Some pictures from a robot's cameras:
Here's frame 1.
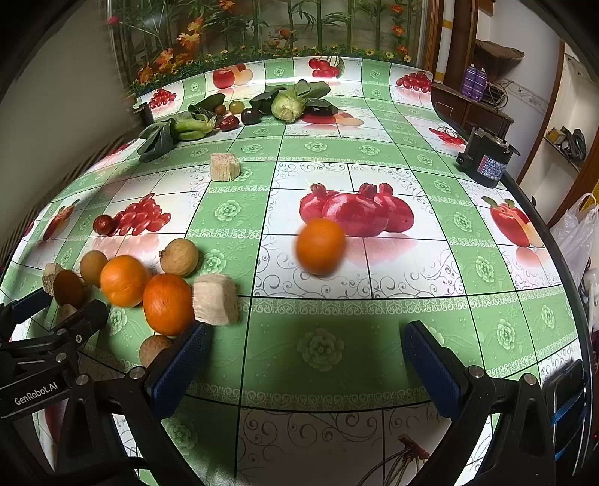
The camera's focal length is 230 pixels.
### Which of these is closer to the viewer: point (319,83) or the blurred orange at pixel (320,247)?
the blurred orange at pixel (320,247)

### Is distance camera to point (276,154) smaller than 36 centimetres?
yes

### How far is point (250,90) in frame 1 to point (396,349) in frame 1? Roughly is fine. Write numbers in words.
forty-nine centimetres

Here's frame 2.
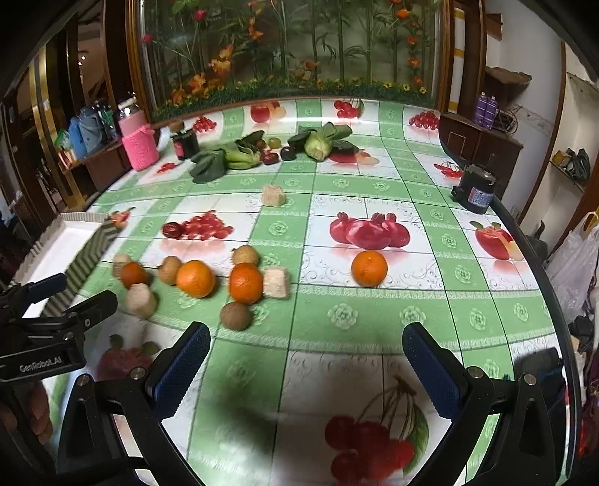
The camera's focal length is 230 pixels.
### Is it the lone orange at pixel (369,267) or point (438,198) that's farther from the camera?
point (438,198)

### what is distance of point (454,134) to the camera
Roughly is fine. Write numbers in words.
ninety-nine centimetres

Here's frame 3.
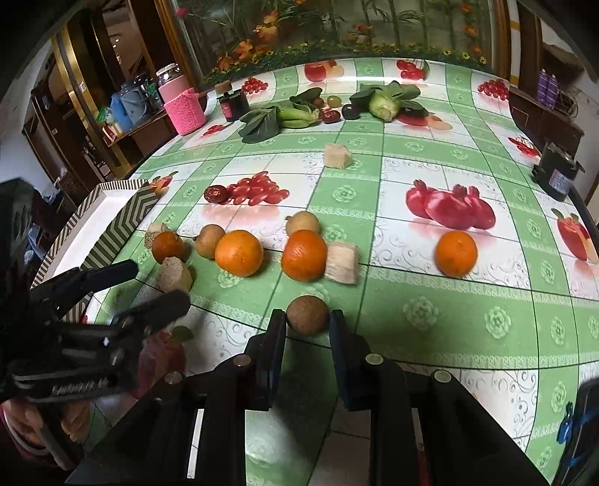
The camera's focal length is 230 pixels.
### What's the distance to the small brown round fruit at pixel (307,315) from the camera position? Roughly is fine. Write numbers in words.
eleven centimetres

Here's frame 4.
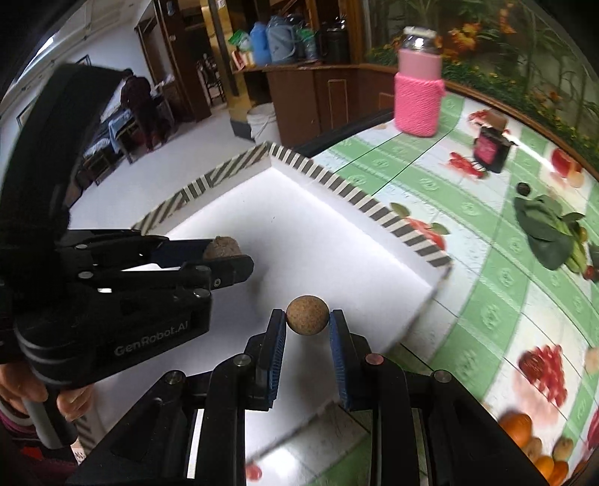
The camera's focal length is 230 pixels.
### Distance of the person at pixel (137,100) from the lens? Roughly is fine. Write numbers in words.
one hundred eighty-four centimetres

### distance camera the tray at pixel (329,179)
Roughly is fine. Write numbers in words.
twenty centimetres

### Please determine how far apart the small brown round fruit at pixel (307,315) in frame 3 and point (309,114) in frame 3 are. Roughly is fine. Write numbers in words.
twenty-nine centimetres

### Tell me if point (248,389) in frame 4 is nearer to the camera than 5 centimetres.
no

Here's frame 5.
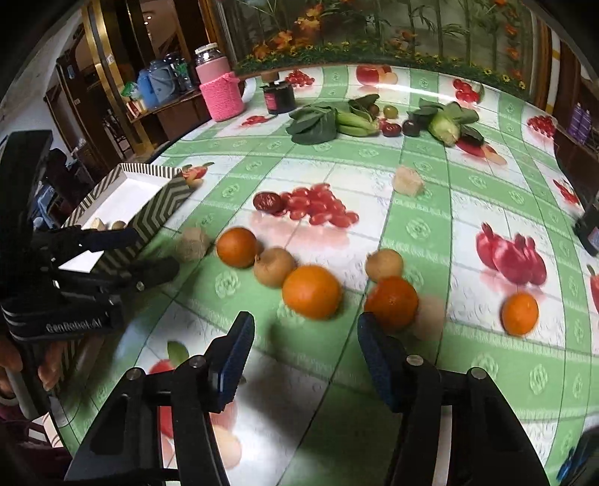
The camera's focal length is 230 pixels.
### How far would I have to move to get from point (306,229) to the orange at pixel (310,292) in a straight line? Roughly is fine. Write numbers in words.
eight centimetres

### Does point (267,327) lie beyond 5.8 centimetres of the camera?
yes

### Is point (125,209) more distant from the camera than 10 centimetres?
yes

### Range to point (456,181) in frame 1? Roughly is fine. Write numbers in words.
twenty centimetres

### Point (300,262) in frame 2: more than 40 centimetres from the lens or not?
no

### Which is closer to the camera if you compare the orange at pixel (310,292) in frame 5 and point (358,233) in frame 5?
the orange at pixel (310,292) in frame 5

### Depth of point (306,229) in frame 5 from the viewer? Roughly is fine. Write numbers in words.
nineteen centimetres

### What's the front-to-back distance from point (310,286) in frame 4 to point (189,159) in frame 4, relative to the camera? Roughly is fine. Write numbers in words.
one hundred eighty-three centimetres

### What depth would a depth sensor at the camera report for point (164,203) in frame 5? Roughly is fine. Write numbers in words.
twenty-two centimetres

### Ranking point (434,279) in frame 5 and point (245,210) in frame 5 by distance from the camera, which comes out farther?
point (245,210) in frame 5

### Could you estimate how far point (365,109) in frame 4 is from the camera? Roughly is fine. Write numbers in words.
one hundred thirteen centimetres

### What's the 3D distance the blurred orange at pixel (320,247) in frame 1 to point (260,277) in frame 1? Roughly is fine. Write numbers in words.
four centimetres

